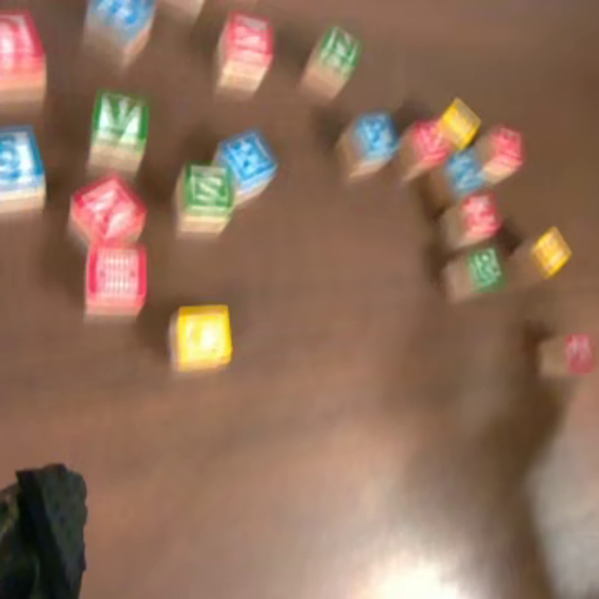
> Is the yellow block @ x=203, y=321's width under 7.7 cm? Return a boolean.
True
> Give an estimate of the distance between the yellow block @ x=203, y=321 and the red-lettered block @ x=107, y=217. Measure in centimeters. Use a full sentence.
As the crow flies, the yellow block @ x=203, y=321 to the red-lettered block @ x=107, y=217 is 8.4 cm.
